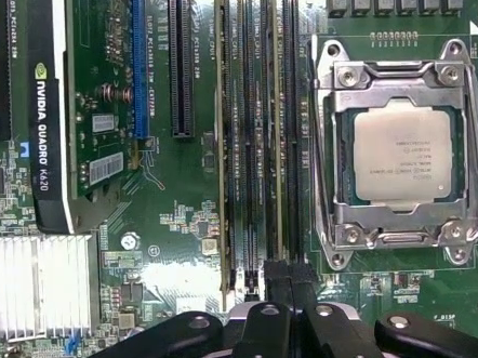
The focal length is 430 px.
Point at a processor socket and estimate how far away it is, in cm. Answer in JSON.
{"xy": [400, 151], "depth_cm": 18.7}
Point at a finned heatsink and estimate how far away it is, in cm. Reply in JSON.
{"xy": [36, 286], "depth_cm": 18.0}
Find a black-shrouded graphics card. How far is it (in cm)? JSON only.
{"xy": [51, 68], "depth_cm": 12.1}
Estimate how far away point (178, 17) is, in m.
0.187
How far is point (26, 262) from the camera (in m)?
0.180
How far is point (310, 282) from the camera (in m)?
0.136
